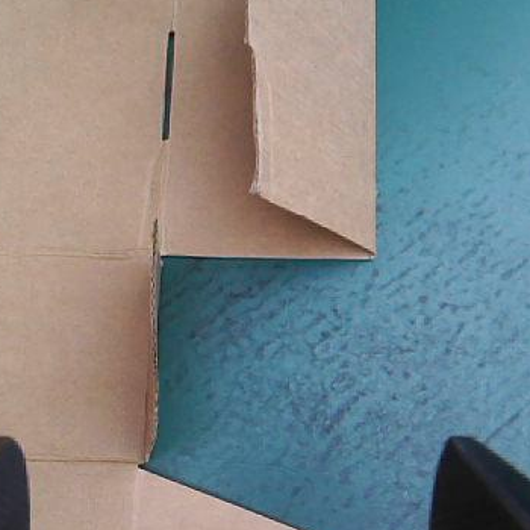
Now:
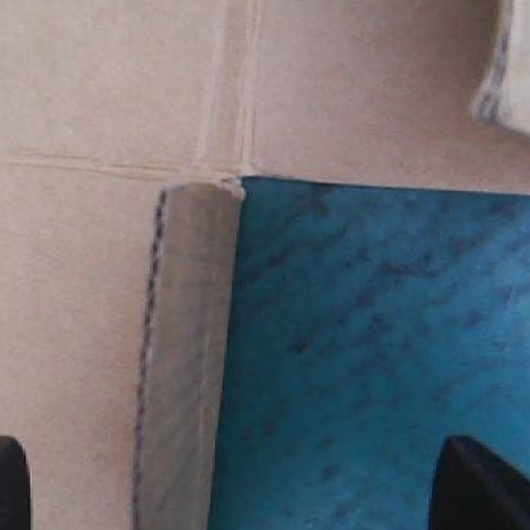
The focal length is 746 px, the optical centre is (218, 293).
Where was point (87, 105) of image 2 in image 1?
[80, 225]
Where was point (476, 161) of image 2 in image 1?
[266, 246]
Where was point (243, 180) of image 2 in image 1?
[162, 257]
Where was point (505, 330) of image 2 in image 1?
[285, 318]
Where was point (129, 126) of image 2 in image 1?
[102, 235]
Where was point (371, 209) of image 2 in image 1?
[222, 269]
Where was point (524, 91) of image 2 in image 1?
[266, 189]
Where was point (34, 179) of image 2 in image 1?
[50, 262]
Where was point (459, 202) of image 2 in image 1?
[261, 263]
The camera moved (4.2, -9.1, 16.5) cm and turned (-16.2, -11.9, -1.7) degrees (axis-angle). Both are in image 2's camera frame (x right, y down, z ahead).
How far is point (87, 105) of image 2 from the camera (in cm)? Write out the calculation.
Match in image 1: (80, 225)
Lens distortion: small
Without the rotation = (80, 225) rotated by (16.2, 11.9, 1.7) degrees = (239, 1)
Disparity in x = 239 − 87 = 152 px
Pixels from centre = 239 − 218 = 21 px
Depth = (focal length × move right − pixels from centre × move ahead) / disparity = (746 × 4.2 − 21 × 16.5) / 152 = (3133.2 − 346.5) / 152 = 2786.7 / 152 = 18.3 cm
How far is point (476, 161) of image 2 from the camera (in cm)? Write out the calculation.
Match in image 1: (266, 246)
Lens distortion: small
Without the rotation = (266, 246) rotated by (16.2, 11.9, 1.7) degrees = (440, 22)
Disparity in y = 22 − 161 = -139 px
Pixels from centre = 22 − 293 = -271 px
Depth = (focal length × move down − pixels from centre × move ahead) / disparity = (746 × (-9.1) − (-271) × 16.5) / (-139) = (-6788.6 − (-4471.5)) / (-139) = -2317.1 / (-139) = 16.7 cm
